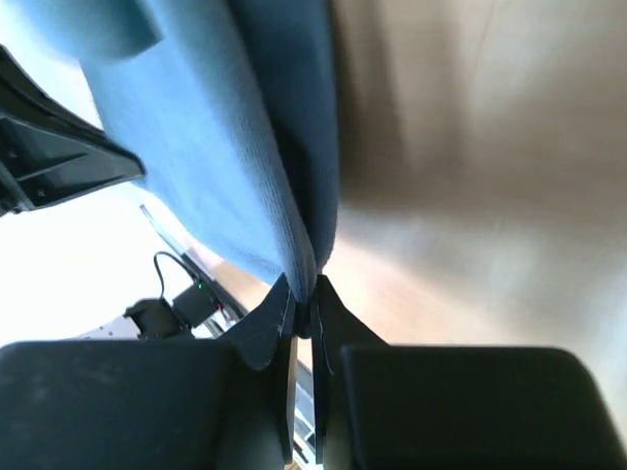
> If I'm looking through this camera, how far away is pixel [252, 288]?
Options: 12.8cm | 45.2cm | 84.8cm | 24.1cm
45.2cm
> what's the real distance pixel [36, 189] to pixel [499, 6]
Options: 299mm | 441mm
299mm
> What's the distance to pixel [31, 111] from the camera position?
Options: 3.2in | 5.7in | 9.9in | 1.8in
9.9in
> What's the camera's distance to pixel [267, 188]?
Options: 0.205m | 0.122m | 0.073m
0.122m
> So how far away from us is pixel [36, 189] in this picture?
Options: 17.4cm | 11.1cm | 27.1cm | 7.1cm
27.1cm
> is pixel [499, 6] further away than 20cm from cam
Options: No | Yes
No
